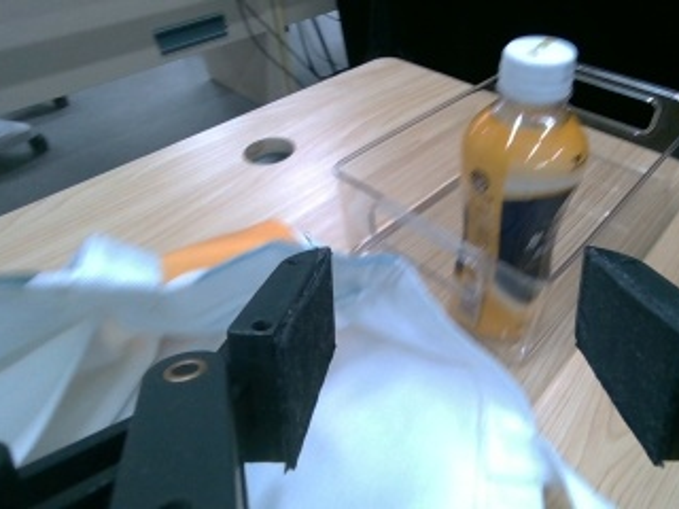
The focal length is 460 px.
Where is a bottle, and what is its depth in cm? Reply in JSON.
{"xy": [527, 136], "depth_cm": 19.7}
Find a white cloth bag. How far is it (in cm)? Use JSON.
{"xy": [423, 440], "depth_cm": 23.4}
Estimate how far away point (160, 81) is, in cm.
198.3
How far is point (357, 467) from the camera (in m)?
0.209
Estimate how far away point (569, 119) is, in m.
0.201
